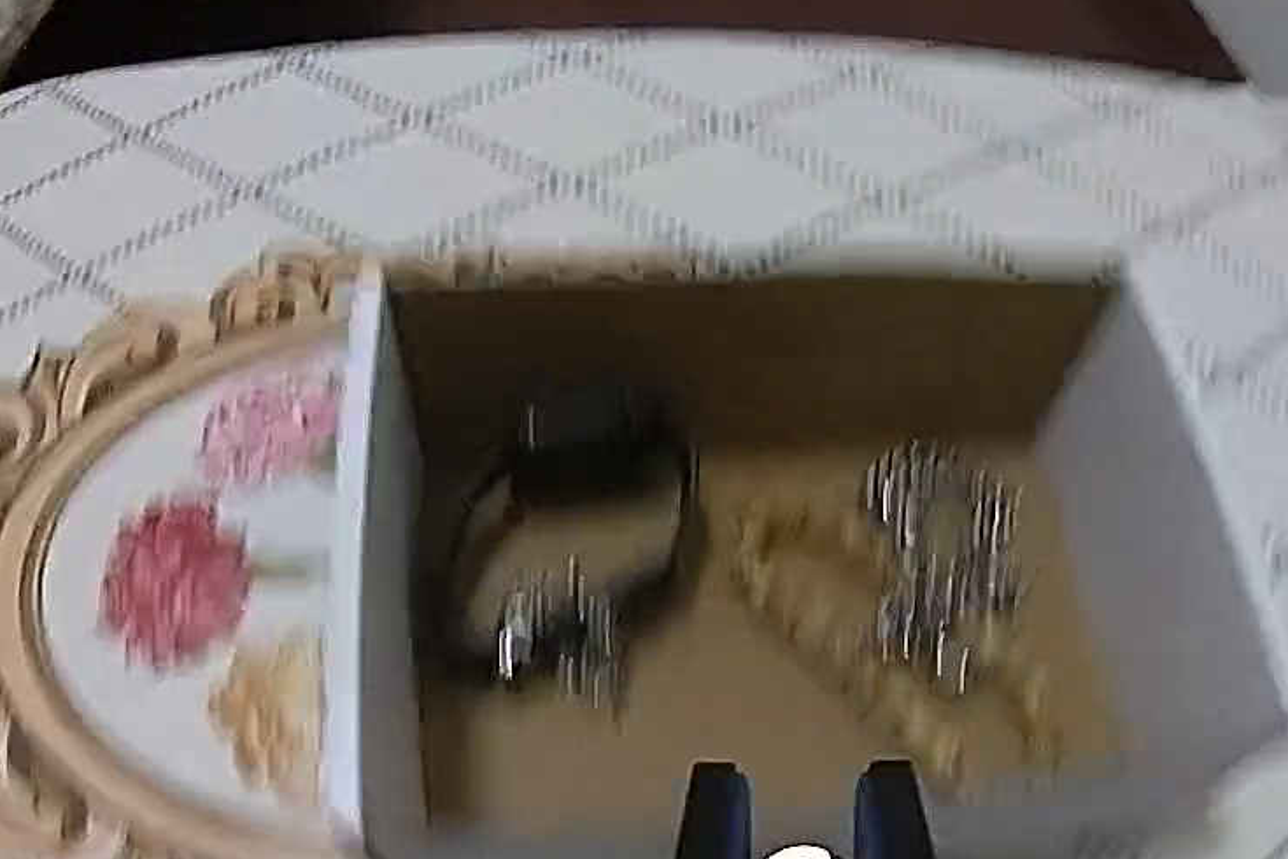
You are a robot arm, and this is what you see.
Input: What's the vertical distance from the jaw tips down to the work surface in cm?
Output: ~10.9 cm
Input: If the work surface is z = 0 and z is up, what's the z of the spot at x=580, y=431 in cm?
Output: ~3.1 cm
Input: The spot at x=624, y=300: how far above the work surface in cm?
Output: ~6.0 cm
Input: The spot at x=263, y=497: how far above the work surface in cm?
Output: ~0.0 cm
